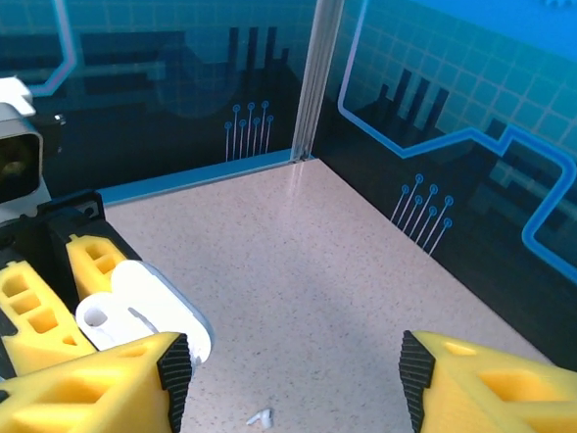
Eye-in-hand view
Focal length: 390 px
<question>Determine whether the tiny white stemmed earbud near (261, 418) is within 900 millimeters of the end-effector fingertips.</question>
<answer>Yes</answer>
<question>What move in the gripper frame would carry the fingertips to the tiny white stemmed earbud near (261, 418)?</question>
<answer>38 millimeters left / 375 millimeters down / 243 millimeters forward</answer>
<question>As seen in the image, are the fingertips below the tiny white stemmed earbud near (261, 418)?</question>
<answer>No</answer>
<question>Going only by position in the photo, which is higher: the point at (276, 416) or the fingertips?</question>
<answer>The fingertips</answer>
